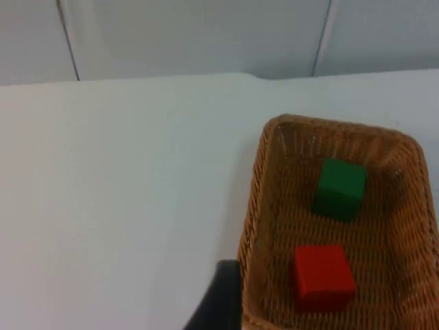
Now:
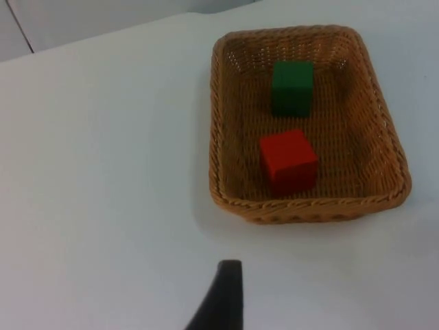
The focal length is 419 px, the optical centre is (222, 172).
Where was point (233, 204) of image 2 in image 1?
[254, 324]
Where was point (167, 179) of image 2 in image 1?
[187, 258]
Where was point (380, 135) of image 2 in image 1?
[427, 273]
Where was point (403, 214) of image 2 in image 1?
out of view
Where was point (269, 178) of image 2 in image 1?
[297, 292]
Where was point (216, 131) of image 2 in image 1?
[250, 227]
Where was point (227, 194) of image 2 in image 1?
[249, 308]
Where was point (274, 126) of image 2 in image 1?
[311, 224]
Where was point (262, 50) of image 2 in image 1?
[313, 138]
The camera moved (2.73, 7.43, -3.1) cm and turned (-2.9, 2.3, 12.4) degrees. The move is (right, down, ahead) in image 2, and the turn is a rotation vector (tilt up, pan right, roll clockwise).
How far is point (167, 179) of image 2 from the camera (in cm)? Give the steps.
Match in image 1: (187, 258)
Lens distortion: small
Without the rotation = (187, 258) rotated by (2.9, -2.3, -12.4) degrees = (187, 244)
Disparity in y = 244 - 179 = 65 px
Pixels from centre = 244 - 172 = 72 px
Depth = (focal length * move down - pixels from centre * move ahead) / disparity = (419 * 7.43 - 72 * (-3.1)) / 65 = (3113.17 - (-223.2)) / 65 = 3336.37 / 65 = 51.3 cm
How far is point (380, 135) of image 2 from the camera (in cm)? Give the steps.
Match in image 1: (427, 273)
Lens distortion: small
Without the rotation = (427, 273) rotated by (2.9, -2.3, -12.4) degrees = (419, 206)
Disparity in y = 206 - 135 = 71 px
Pixels from centre = 206 - 172 = 34 px
Depth = (focal length * move down - pixels from centre * move ahead) / disparity = (419 * 7.43 - 34 * (-3.1)) / 71 = (3113.17 - (-105.4)) / 71 = 3218.57 / 71 = 45.3 cm
